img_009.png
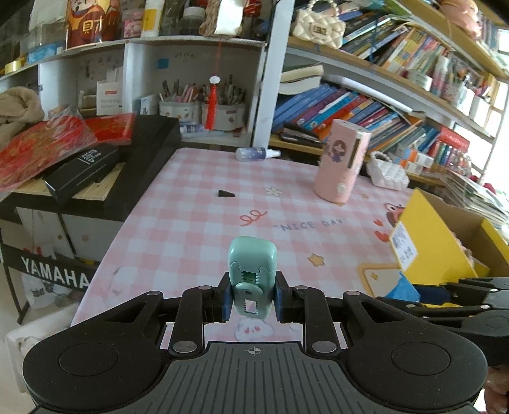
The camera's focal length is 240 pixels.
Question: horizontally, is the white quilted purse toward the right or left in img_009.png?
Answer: right

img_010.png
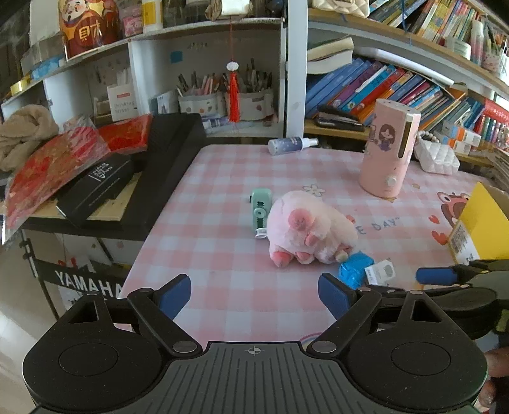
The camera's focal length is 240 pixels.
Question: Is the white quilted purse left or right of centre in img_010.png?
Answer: right

